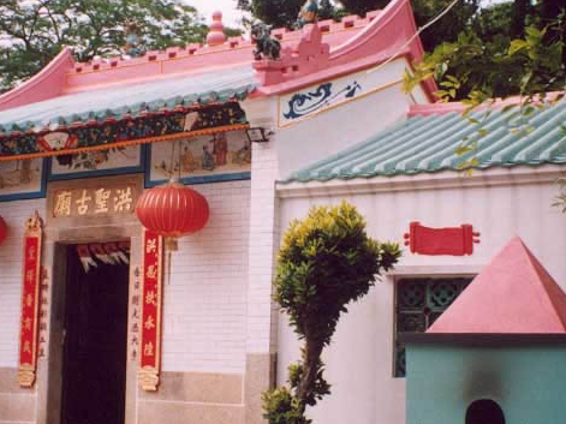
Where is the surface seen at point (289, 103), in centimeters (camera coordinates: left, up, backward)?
(-5, 96, -871)

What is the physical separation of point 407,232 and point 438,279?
1.48ft

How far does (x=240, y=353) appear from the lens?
879cm

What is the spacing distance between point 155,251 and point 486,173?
3.40 m

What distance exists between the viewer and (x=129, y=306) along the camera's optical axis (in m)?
9.78

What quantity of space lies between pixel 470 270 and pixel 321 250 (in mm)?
1327

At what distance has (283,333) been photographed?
327 inches

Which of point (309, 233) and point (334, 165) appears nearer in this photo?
point (309, 233)

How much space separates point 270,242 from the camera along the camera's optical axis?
8410 mm

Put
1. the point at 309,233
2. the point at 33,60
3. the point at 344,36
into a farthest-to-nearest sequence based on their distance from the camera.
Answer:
the point at 33,60, the point at 344,36, the point at 309,233

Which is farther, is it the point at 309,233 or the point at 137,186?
the point at 137,186

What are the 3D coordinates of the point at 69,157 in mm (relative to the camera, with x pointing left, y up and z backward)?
(2235, 564, -10213)

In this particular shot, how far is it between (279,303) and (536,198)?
7.00 feet

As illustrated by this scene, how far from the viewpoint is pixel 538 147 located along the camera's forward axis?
311 inches

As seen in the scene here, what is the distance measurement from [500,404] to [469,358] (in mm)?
324

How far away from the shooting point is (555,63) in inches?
172

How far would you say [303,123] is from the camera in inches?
348

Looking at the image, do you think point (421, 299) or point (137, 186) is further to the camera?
point (137, 186)

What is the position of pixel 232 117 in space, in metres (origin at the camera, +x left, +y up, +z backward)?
(0.45, 0.85, -8.81)

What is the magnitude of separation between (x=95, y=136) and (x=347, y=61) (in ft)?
8.40

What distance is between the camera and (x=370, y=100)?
392 inches

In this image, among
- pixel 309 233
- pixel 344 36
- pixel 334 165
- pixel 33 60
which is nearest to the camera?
pixel 309 233

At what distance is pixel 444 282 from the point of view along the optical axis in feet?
26.0
